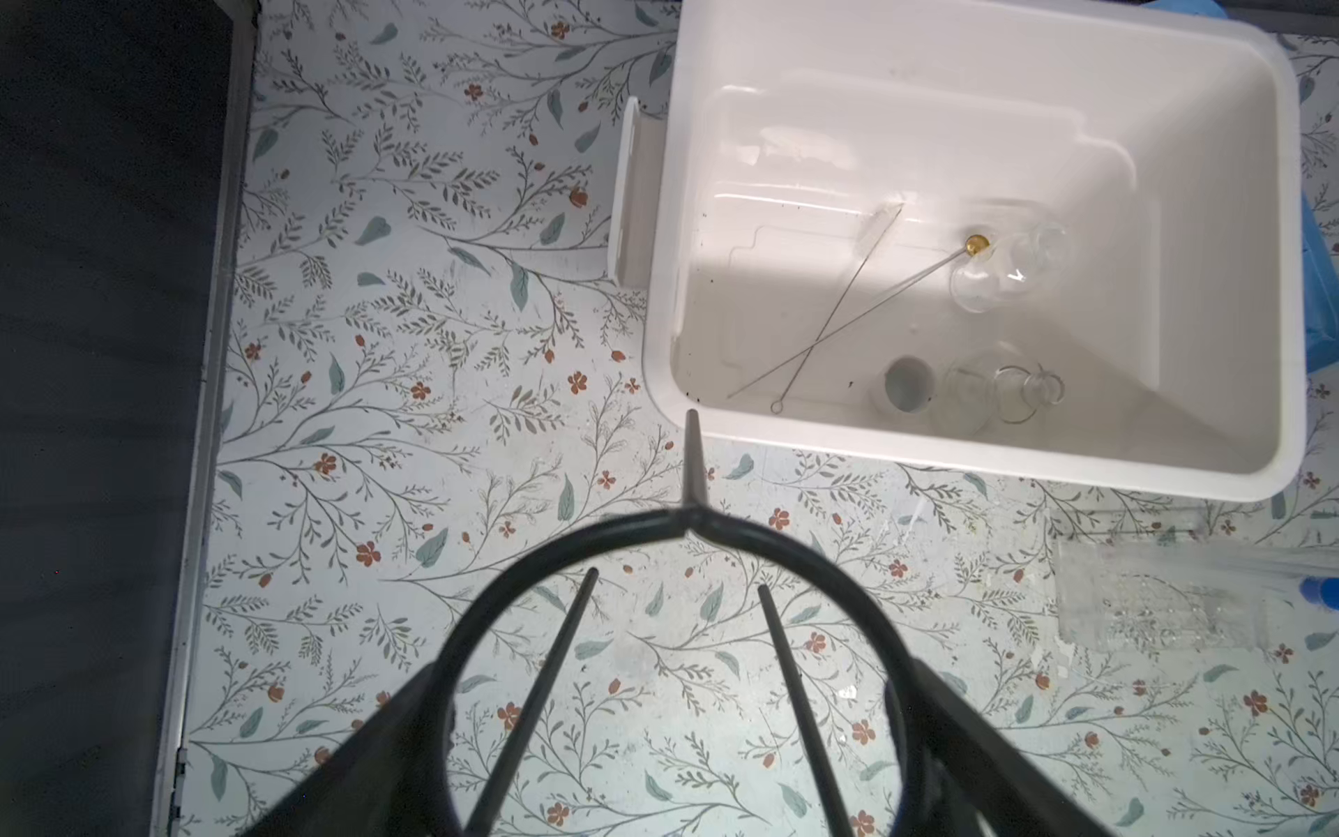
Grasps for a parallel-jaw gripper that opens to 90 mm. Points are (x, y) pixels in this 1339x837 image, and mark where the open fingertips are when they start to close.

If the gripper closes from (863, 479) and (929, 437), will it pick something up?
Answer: No

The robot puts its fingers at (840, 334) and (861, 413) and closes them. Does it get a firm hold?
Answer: No

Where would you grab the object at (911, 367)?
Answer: [[879, 352], [904, 430]]

